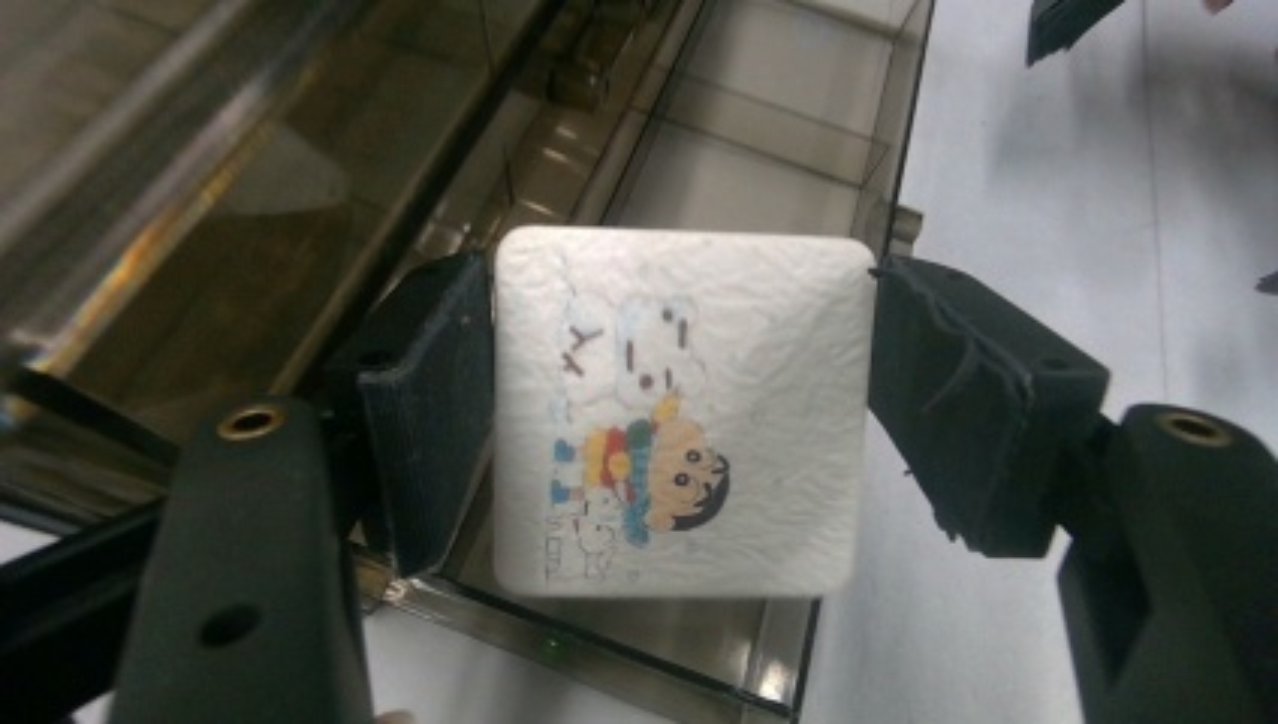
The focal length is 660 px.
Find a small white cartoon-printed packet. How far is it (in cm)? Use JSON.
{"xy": [685, 336], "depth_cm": 8.9}
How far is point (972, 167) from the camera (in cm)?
20.7
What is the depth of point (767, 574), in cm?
9.0
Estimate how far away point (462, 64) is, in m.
0.10
